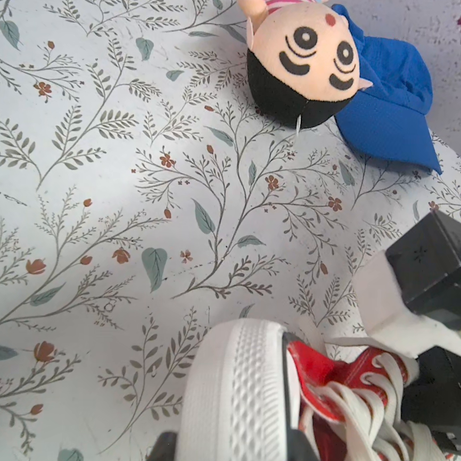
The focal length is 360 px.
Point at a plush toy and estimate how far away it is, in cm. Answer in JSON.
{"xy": [303, 56], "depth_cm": 34.3}
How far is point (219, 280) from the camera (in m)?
0.279
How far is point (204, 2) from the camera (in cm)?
42.7
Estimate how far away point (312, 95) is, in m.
0.354
